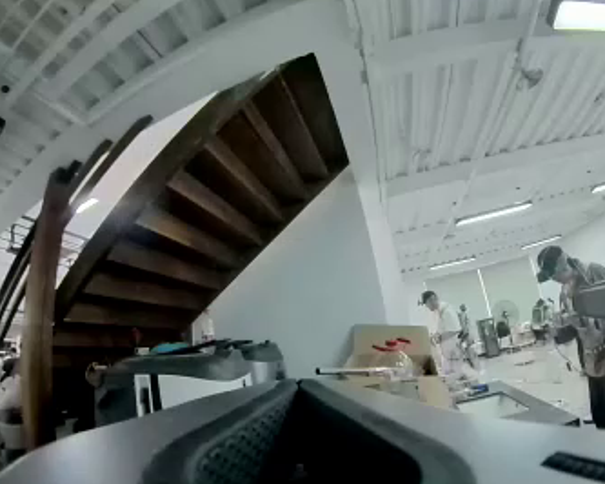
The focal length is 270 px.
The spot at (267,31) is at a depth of 1.06 m.
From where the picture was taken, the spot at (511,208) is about 3.30 m away.
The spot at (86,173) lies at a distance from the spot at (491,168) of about 3.62 m.
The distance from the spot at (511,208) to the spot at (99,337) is 4.86 m.
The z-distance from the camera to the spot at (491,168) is 2.61 m.
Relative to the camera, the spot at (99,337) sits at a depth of 1.70 m.
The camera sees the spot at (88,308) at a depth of 1.48 m.
